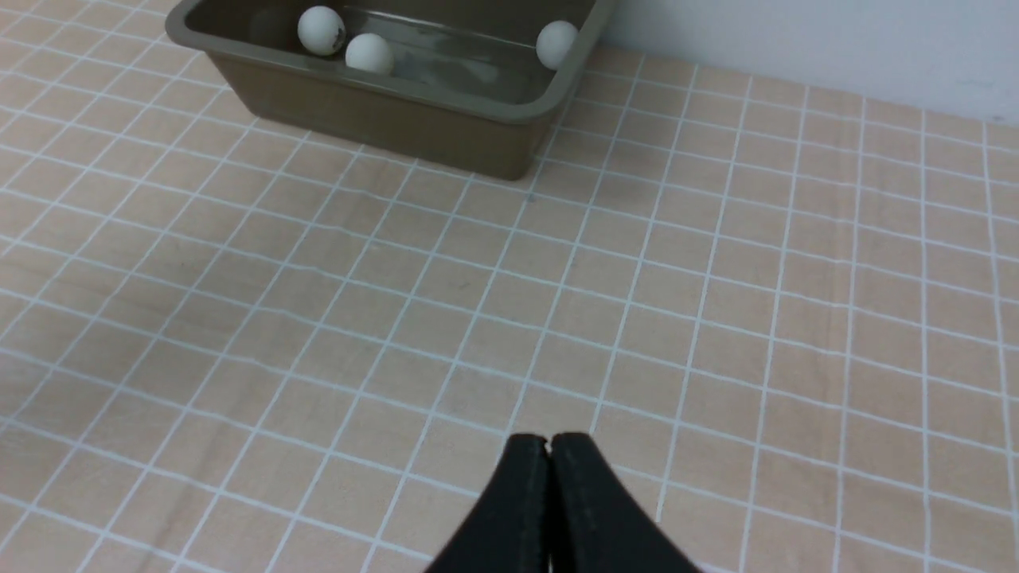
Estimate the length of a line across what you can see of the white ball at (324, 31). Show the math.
Physical size ~ 4.1 cm
Edges: (298, 31), (345, 31)
Apparent size = 345 - 298 = 47 px
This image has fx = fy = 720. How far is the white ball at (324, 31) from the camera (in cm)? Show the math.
Distance = focal length * physical size / apparent size = 720 * 4.1 / 47 = 62.8 cm
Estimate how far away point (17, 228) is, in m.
0.53
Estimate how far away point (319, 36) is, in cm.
61.4
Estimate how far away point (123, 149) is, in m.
0.58
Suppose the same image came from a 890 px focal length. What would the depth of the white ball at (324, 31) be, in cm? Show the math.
Distance = focal length * physical size / apparent size = 890 * 4.1 / 47 = 77.6 cm
